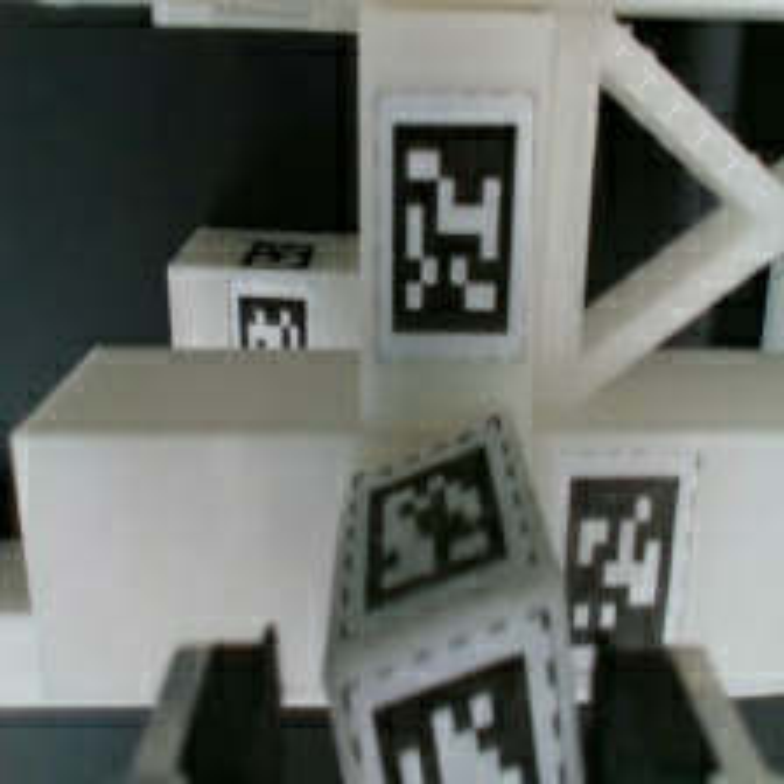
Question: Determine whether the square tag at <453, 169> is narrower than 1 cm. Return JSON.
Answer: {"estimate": false}

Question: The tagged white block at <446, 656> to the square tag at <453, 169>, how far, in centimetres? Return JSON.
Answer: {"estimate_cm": 4.3}

